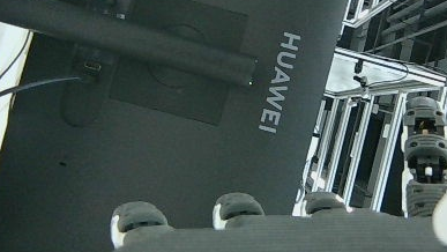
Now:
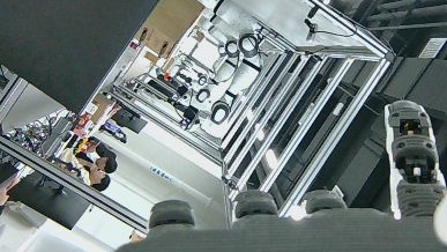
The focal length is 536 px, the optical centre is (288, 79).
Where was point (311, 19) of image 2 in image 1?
[359, 74]
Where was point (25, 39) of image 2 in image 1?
out of view
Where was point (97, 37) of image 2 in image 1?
hidden
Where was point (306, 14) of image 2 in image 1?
[351, 70]
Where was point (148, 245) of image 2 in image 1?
on the gripper
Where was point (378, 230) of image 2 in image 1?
on the gripper
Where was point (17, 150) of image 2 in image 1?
out of view
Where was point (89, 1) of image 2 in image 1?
hidden
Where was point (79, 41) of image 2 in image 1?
out of view
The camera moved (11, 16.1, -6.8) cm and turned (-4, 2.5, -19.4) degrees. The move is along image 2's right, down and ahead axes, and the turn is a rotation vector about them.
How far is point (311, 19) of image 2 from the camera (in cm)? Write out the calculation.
Match in image 1: (359, 74)
Lens distortion: small
Without the rotation = (359, 74) rotated by (4, -2.5, 19.4) degrees = (340, 57)
Parallax in y = 57 - 19 = 38 px
Pixels from centre = 57 - 79 = -22 px
Depth = (focal length * move down - pixels from centre * move ahead) / parallax = (536 * 16.1 - (-22) * (-6.8)) / 38 = (8629.6 - 149.6) / 38 = 8480 / 38 = 223.2 cm
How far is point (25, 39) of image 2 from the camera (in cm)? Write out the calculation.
Match in image 1: out of view, so can't triangulate
Depth by eye ~ 62.0 cm
